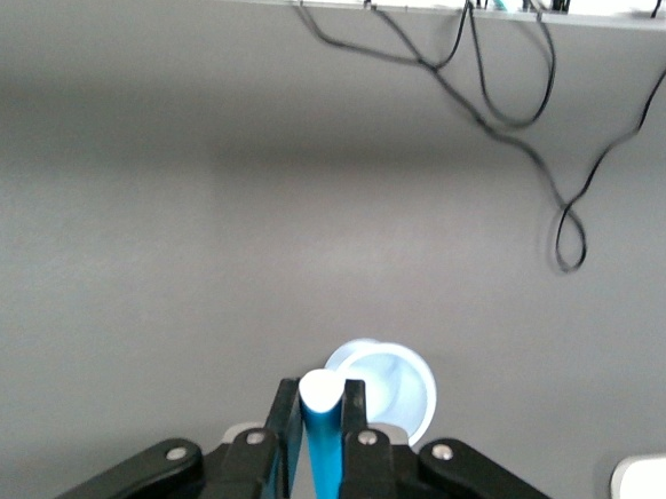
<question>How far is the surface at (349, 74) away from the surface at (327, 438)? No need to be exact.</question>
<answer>44cm.</answer>
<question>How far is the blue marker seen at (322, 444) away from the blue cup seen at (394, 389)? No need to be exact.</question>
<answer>33cm.</answer>
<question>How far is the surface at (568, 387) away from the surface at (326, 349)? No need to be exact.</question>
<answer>28cm.</answer>
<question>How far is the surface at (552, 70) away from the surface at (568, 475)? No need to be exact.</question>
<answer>47cm.</answer>
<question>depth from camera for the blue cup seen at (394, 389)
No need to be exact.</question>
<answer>46cm.</answer>
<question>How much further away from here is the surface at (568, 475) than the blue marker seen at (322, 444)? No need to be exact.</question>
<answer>33cm.</answer>
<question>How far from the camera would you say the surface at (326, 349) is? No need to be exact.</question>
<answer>46cm.</answer>
